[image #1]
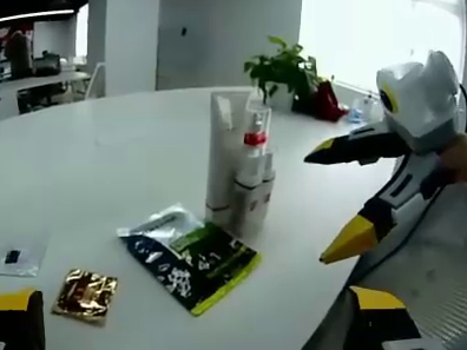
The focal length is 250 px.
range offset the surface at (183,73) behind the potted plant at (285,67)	227 cm
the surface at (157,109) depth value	90 cm
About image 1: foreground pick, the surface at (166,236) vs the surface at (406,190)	the surface at (406,190)
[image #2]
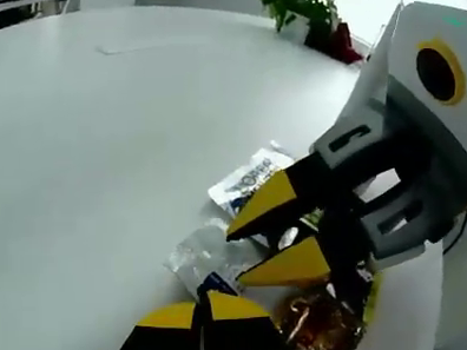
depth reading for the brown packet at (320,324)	13 cm
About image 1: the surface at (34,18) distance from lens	338 cm
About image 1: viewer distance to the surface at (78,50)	434 cm
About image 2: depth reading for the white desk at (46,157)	16 cm
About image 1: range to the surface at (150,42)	267 cm
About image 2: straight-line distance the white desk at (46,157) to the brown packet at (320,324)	24 cm
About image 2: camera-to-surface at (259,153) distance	24 cm
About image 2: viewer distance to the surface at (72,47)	35 cm
